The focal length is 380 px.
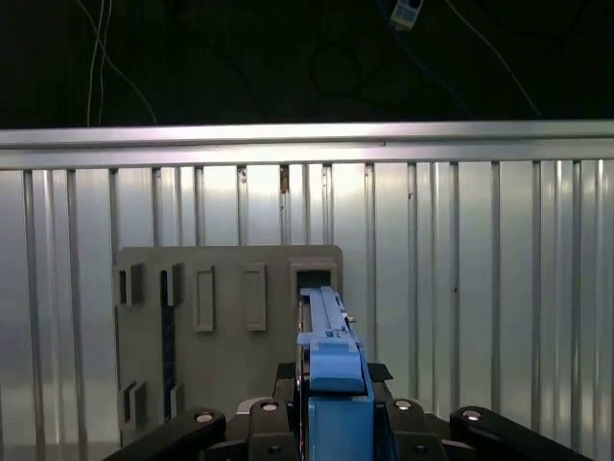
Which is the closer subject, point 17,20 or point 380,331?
point 380,331

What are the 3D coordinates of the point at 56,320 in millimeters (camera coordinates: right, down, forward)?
(-235, 81, 357)

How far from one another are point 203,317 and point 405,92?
105.1cm

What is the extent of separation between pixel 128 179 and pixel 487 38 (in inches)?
48.35

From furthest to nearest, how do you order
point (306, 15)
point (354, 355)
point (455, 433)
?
point (306, 15) > point (354, 355) > point (455, 433)

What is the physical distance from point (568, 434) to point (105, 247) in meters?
0.48

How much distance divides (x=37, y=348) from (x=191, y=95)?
964mm

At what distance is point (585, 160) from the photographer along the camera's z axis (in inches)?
14.11

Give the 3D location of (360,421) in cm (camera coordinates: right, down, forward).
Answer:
(1.8, 5.9, 11.9)

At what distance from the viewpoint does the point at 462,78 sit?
1.17 m

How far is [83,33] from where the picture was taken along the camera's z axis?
1150 mm

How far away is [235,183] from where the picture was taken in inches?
14.01

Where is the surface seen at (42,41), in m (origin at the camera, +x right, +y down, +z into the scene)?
(-0.799, -0.588, 1.149)

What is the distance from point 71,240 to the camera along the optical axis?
1.166 ft

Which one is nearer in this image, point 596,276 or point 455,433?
point 455,433

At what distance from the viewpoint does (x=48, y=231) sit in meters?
0.35

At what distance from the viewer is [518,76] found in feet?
3.87

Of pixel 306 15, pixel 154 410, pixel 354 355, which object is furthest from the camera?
pixel 306 15

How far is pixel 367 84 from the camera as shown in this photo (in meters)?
1.16

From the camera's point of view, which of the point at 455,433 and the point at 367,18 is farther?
the point at 367,18

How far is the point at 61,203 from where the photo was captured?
35.3 centimetres

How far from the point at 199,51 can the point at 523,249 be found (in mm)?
1109

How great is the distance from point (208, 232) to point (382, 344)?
0.639ft
